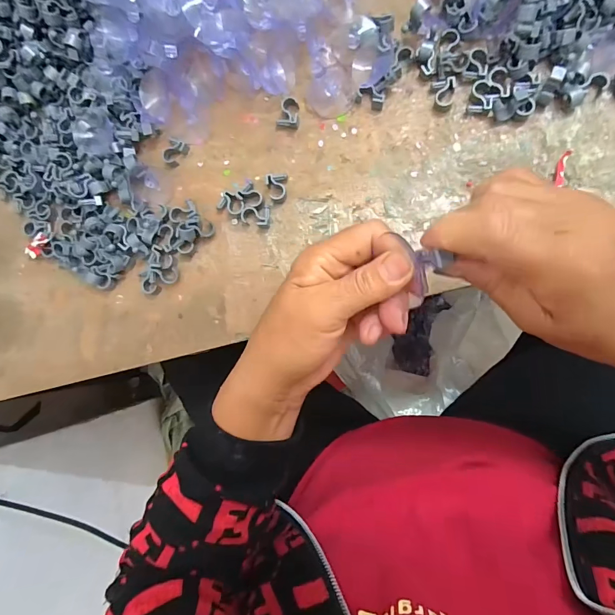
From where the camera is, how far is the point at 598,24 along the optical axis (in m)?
0.29

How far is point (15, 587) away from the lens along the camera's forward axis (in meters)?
0.57

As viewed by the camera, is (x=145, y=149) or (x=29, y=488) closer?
(x=145, y=149)

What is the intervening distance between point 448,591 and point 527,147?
0.33 metres

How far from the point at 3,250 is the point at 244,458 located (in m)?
0.34

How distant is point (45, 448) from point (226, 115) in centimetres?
64.0

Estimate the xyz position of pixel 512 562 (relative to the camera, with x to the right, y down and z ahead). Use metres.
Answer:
(0.127, 0.159, 0.234)

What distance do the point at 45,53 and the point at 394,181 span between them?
352 millimetres

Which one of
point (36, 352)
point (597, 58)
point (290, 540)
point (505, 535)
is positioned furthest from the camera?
point (36, 352)

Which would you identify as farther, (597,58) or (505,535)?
(597,58)

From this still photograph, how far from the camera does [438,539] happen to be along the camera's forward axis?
0.853 feet

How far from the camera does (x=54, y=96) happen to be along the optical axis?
372 millimetres

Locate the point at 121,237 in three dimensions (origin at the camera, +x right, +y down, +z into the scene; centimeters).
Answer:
(-17.0, -6.4, 34.6)

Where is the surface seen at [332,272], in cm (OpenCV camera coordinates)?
(1.4, -2.0, 21.0)

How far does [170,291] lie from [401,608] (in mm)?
290

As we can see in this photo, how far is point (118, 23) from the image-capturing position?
33.5 centimetres

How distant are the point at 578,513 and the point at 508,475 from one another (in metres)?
0.05

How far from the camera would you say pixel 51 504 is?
63.8cm

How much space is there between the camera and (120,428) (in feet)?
2.65

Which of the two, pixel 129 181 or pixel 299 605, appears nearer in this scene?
pixel 299 605

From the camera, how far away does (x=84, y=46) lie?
1.166 ft

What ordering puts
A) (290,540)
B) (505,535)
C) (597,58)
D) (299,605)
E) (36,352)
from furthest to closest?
(36,352)
(597,58)
(290,540)
(505,535)
(299,605)

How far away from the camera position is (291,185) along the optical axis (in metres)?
0.34
